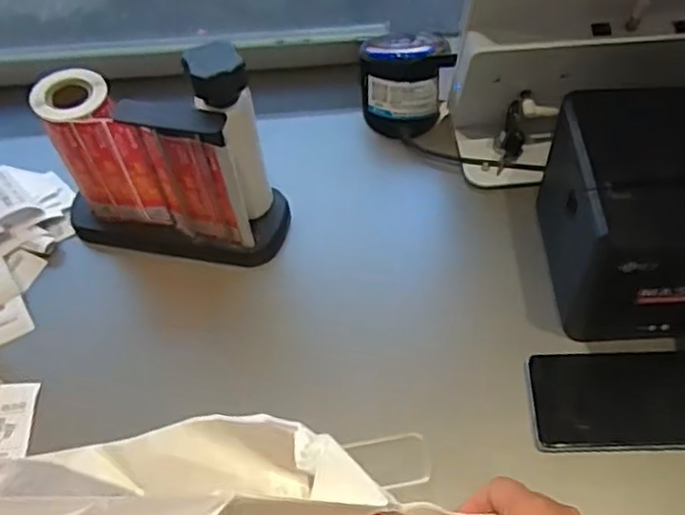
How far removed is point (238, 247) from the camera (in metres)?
0.574

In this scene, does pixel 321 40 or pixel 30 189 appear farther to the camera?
pixel 321 40

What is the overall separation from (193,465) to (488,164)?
0.360 meters

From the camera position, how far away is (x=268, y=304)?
27.96 inches

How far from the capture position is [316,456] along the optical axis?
39.6 centimetres

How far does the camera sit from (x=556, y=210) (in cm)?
53.7

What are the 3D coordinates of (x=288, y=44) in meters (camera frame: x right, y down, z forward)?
(-0.051, -0.209, 0.692)

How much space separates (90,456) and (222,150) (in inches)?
8.74

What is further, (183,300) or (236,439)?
(183,300)

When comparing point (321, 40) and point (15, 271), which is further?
point (321, 40)

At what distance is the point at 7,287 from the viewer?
572mm

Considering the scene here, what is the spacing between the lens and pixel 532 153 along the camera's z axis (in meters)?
0.629

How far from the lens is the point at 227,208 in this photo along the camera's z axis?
539 millimetres

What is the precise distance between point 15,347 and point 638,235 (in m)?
0.479

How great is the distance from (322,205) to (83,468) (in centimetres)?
36.6

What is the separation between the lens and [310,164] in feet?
2.352

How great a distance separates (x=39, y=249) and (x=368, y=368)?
1.112 ft

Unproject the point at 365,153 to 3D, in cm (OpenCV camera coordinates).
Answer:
(2.6, -10.9, 72.6)

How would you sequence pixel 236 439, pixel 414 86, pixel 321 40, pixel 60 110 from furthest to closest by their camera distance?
pixel 321 40
pixel 414 86
pixel 60 110
pixel 236 439

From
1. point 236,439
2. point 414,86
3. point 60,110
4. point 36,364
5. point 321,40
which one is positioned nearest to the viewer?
point 236,439

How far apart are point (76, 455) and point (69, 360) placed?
6.07 inches

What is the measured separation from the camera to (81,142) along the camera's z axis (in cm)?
52.6

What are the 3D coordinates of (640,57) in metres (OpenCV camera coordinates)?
(0.249, -0.167, 0.559)
